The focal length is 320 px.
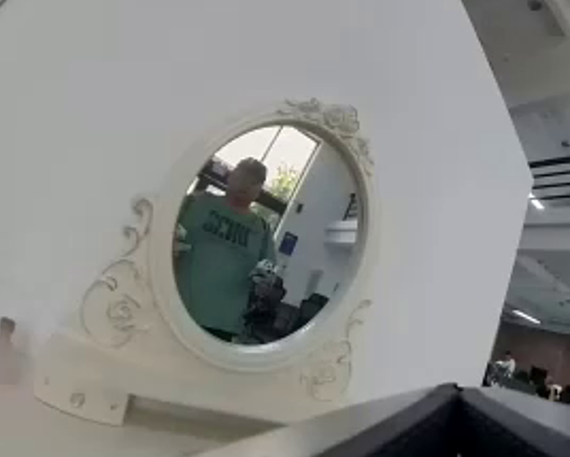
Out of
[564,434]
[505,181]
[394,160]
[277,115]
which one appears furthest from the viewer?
[505,181]

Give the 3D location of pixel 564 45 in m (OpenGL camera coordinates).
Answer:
(3.887, 2.997, -3.202)

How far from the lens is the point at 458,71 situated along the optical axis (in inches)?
42.13

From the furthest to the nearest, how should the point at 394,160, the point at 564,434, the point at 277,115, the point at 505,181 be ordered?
the point at 505,181, the point at 394,160, the point at 277,115, the point at 564,434

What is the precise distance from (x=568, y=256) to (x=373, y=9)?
3374 mm

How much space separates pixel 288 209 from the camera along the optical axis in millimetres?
888

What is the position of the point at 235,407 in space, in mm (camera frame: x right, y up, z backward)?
(-146, -420, -778)

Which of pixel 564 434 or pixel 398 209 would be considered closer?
pixel 564 434

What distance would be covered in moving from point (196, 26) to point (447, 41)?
90.3 cm

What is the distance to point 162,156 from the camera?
774 mm

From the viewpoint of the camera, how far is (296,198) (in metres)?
0.895

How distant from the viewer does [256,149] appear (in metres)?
0.857

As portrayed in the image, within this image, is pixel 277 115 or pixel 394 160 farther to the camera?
pixel 394 160

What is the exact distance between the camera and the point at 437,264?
100.6 cm

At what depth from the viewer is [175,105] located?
0.779m

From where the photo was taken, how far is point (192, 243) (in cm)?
80.5

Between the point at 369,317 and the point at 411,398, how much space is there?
33.87 inches

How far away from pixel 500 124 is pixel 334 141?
0.878m

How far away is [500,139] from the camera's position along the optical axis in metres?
1.161

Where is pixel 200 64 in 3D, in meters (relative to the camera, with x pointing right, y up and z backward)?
(-0.224, 0.382, -0.793)

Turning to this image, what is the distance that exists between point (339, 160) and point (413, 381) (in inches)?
29.96

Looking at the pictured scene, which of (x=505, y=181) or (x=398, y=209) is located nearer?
(x=398, y=209)

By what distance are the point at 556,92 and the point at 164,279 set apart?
5.254 metres
